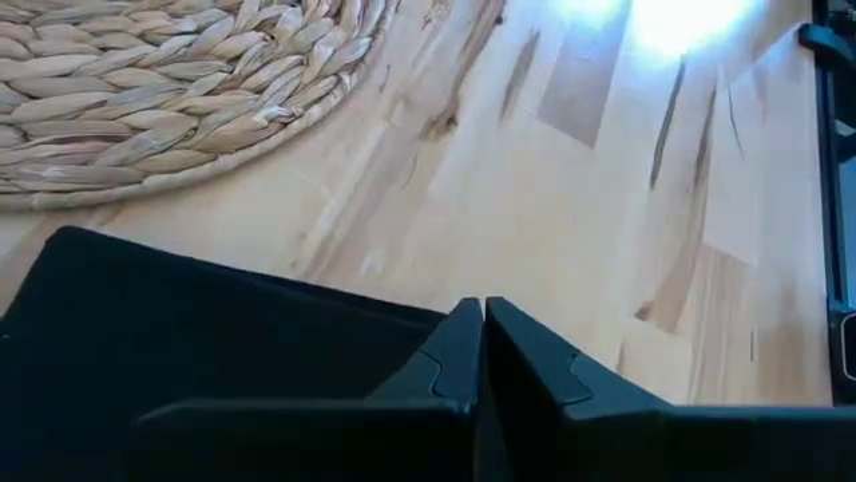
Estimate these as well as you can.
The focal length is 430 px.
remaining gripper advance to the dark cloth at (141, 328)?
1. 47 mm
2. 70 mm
1. 47 mm
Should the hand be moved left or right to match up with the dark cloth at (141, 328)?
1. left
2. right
1. left
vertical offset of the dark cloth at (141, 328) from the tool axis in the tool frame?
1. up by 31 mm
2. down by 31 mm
2. down by 31 mm
